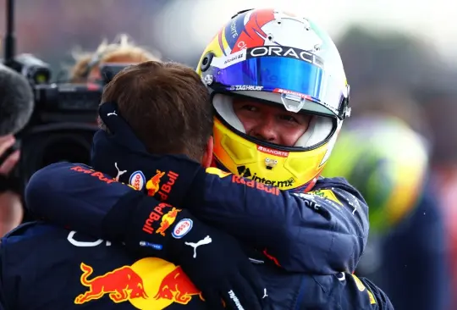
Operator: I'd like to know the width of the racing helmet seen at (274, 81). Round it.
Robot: roughly 0.3 m
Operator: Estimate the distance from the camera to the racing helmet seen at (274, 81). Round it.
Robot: roughly 1.8 m
